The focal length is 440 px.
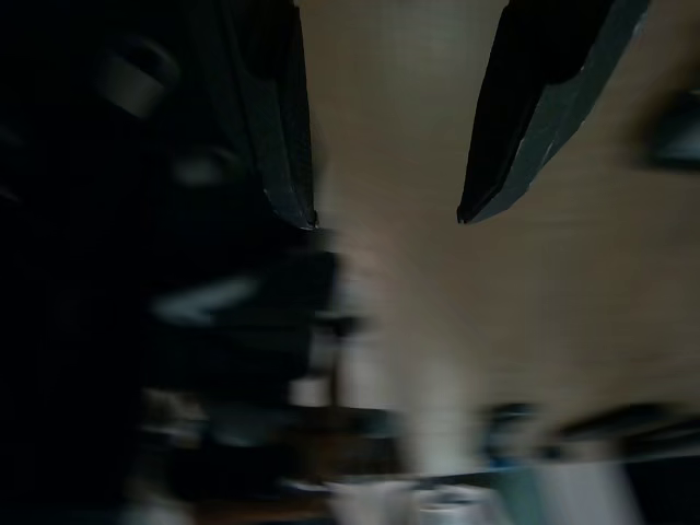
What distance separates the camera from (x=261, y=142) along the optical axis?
76mm

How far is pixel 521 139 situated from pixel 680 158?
0.144m

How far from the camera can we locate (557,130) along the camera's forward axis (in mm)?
73

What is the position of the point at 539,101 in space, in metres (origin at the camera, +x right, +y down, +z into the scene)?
(0.030, -0.026, 0.068)

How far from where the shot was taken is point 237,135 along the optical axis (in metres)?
0.075

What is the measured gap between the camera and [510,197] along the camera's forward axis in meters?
0.088

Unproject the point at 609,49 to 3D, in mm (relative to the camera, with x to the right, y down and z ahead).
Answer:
(38, -32, 63)

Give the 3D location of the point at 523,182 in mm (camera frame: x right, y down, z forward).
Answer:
(33, -17, 84)

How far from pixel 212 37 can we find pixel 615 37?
5.8cm

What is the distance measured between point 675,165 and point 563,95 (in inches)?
6.03

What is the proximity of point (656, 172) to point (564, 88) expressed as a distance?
162mm

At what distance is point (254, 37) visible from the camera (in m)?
0.065

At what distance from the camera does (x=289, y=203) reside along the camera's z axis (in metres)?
0.091

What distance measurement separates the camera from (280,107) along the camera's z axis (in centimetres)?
7.1

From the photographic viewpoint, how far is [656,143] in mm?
168

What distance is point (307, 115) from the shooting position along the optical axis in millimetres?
92
